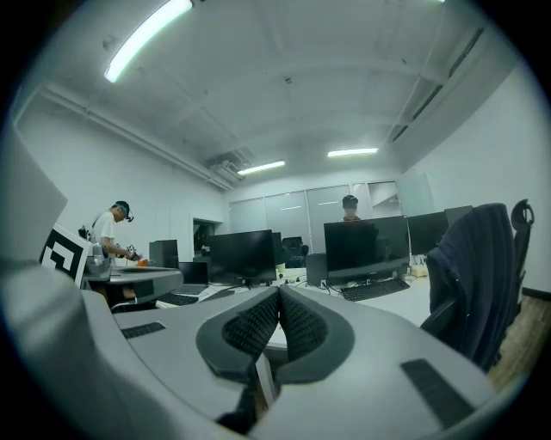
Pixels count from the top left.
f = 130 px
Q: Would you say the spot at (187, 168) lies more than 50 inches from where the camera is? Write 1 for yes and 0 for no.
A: 1
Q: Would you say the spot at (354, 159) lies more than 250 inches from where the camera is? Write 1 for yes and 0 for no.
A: 0
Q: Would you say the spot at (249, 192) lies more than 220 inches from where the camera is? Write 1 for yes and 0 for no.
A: 0
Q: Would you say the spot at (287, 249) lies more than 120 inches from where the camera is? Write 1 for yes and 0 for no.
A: 0
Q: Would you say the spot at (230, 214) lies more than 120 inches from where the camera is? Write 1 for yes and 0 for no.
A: 1
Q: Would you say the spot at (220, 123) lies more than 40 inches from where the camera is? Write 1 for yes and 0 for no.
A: 1
